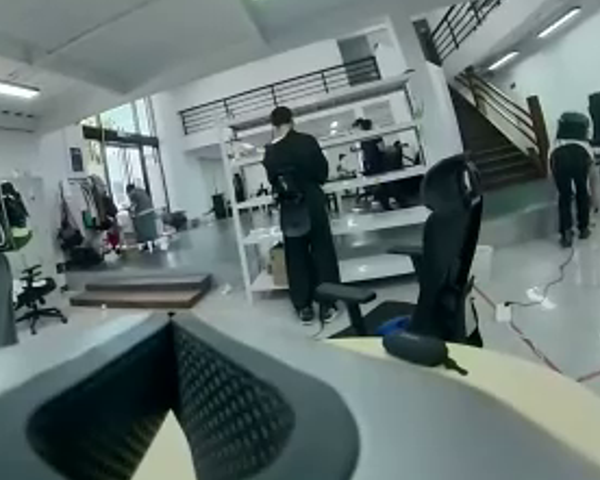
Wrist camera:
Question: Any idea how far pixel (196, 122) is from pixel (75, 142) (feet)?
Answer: 8.6 ft

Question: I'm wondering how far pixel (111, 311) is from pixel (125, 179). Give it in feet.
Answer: 9.7 ft

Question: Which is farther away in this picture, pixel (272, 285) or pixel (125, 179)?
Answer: pixel (125, 179)

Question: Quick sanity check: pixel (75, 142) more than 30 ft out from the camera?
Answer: no

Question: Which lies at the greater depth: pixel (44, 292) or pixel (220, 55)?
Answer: pixel (220, 55)

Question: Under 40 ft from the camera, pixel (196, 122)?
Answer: yes

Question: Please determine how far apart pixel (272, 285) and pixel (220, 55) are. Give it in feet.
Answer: 8.8 ft

